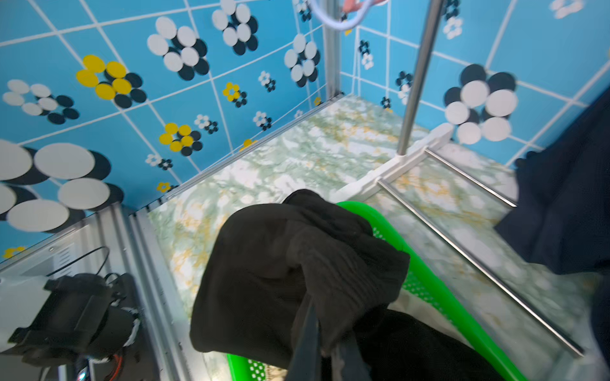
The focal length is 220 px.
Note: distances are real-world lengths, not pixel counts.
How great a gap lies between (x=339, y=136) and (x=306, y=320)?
0.609 m

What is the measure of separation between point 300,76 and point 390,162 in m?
0.421

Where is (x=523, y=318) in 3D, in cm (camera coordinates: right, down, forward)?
(34.3, 18.9, 32.1)

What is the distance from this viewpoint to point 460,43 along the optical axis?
1.465ft

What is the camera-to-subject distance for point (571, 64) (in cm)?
33.8

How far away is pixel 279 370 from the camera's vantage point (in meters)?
0.260

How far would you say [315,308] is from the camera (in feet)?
0.271

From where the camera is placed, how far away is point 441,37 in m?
0.472

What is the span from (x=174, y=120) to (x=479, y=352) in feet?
2.271

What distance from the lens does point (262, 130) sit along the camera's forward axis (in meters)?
0.724

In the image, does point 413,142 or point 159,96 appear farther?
point 413,142

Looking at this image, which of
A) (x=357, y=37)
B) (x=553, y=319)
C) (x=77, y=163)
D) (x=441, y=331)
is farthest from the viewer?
(x=357, y=37)

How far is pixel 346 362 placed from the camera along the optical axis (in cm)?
6.1

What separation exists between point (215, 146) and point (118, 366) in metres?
0.482

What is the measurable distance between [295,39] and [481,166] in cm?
60.7

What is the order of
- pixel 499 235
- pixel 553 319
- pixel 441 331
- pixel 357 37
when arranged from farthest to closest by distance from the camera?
1. pixel 357 37
2. pixel 499 235
3. pixel 553 319
4. pixel 441 331

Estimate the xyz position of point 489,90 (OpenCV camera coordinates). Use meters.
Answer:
(0.407, -0.207, 0.447)

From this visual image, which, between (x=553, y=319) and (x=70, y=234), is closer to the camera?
(x=553, y=319)

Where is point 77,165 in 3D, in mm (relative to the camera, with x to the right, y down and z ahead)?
(-481, -50, 487)

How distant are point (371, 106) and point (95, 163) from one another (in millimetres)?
754

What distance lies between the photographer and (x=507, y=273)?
0.365 m

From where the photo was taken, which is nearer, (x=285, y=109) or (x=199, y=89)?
(x=199, y=89)

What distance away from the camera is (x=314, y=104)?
806mm
